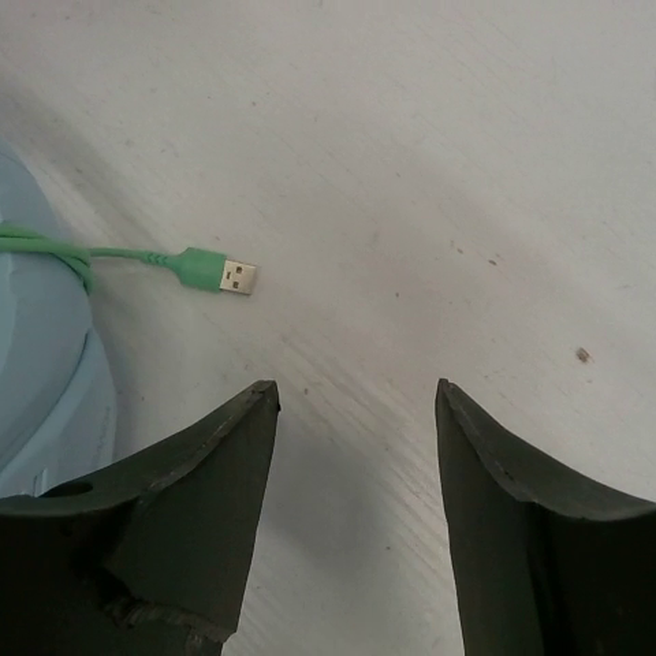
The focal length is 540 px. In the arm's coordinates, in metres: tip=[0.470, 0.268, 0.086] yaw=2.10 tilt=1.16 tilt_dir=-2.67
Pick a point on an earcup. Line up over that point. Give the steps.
Earcup: at (8, 369)
Where the gripper would land: (339, 421)
Offset right in the image ≈ -0.087 m
Offset up in the image ≈ 0.002 m
Image right, in the arm's axes = (cos(yaw), sin(yaw)) = (cos(2.10), sin(2.10)) = (-0.505, 0.863)
Image up, in the arm's axes = (-sin(yaw), cos(yaw)) = (-0.863, -0.505)
Move = offset right * image right + offset up * image up = -0.087 * (-0.505, 0.863) + 0.002 * (-0.863, -0.505) = (0.042, -0.076) m
Goal = tip + move = (0.470, 0.268) + (0.042, -0.076) = (0.512, 0.192) m
Distance to move = sqrt(0.042^2 + (-0.076)^2) = 0.087 m
Lined up already (within 0.02 m)? 0.087 >= 0.02, so no
